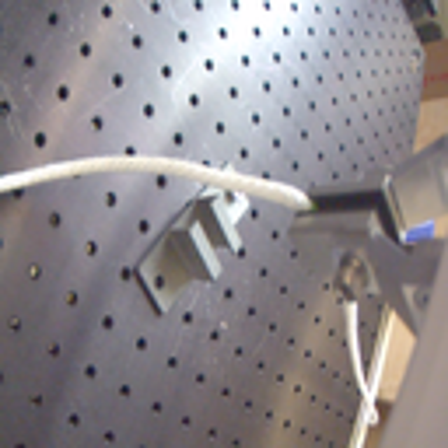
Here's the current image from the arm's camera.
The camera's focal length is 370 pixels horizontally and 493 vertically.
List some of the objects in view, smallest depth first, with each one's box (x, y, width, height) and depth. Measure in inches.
- gray metal bracket: [136, 189, 112, 123], 8.8 in
- cardboard box: [424, 38, 24, 64], 38.9 in

